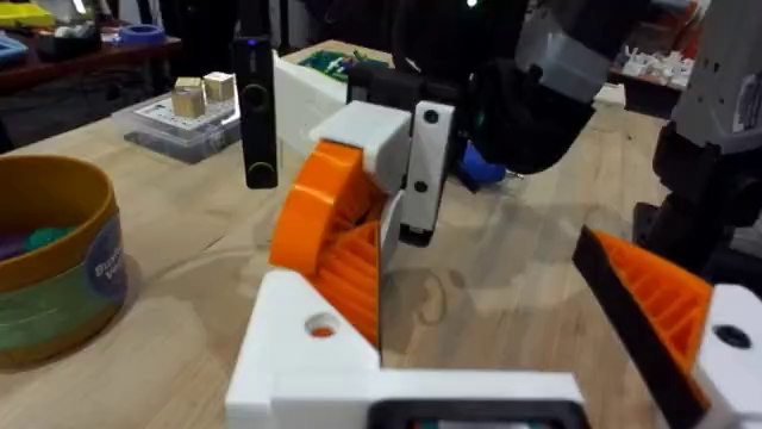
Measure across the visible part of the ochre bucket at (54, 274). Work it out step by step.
Physical span ≈ 13.9 cm
Edge pixels: (63, 156), (63, 352)
Span in pixels = 352 - 156 = 196 px
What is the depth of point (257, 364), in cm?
7.5
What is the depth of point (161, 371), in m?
0.302
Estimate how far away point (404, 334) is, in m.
0.345
